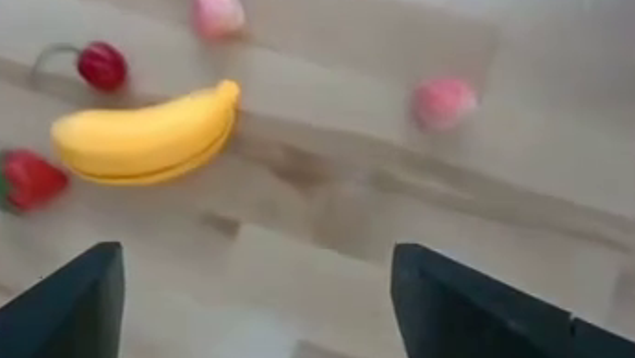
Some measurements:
### If you stretched a string from the surface at x=523, y=238 straight to the surface at x=185, y=54, how long would it be?
18.8 cm.

### How far is the surface at x=194, y=216 from where the picture was taken?
29.8 cm.

### does the surface at x=202, y=37 exceed 58 cm in distance from the camera
(Y/N)
N.

### How far is it from the surface at x=202, y=37 over to the surface at x=410, y=144?
12.0 cm.

### Compute the depth of the surface at x=185, y=54 in camera coordinates.
31.0 cm.

